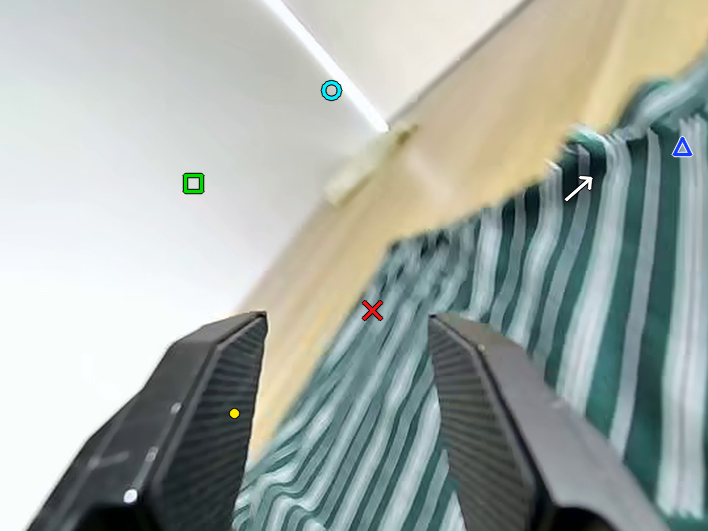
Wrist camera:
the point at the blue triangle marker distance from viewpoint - 8.7 inches
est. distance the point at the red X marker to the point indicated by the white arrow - 8.1 inches
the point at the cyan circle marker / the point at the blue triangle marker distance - 32.7 inches
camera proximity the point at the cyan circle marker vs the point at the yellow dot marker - the point at the yellow dot marker
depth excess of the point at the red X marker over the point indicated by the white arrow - 5.1 inches
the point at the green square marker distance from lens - 28.6 inches
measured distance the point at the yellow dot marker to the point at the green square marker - 28.6 inches
